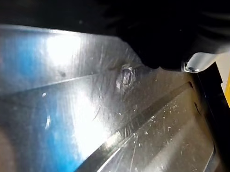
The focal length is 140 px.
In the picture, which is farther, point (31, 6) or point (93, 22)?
point (93, 22)

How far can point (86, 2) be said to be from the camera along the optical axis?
0.077m

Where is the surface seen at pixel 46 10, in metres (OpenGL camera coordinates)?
(-0.034, 0.037, -0.071)

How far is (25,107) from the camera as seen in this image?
75mm

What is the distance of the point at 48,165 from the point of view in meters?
0.079

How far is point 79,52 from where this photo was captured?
0.303 ft

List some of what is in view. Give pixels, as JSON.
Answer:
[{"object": "raised ridge", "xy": [125, 131]}, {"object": "plastic housing", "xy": [107, 126]}]

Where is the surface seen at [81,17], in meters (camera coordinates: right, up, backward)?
(-0.020, 0.041, -0.084)

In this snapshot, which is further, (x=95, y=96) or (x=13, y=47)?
(x=95, y=96)

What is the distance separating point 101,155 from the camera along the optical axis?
97mm

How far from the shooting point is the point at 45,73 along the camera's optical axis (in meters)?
0.082

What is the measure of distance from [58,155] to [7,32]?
7.1cm

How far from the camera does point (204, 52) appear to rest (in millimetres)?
79

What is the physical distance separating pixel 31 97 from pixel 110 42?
66 mm

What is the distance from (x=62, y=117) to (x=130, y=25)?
7.5 centimetres

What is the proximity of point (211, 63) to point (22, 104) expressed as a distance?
0.112m

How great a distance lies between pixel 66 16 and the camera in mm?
80
